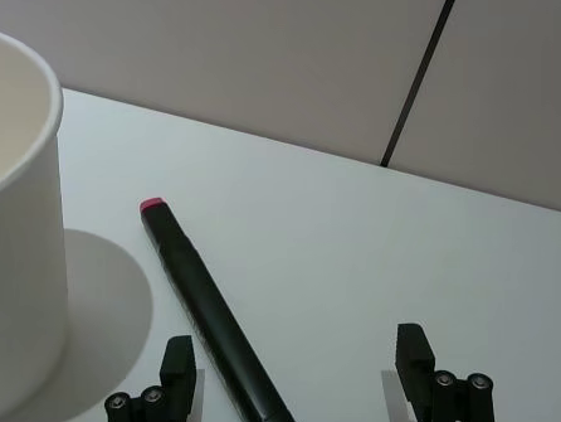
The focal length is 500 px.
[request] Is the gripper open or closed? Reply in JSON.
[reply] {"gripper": "open"}
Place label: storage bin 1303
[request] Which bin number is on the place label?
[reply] The place label says bin 1303.
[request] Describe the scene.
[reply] A black pen with a pinkish-red end lies on a white surface, with a white cup to its left casting a shadow. Two black gripper fingers reach in from the bottom edge, and a grey panel with a dark vertical seam stands behind.
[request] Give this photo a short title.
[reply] Pen beside a cup
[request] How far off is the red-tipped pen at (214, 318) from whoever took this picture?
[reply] 20.1 centimeters
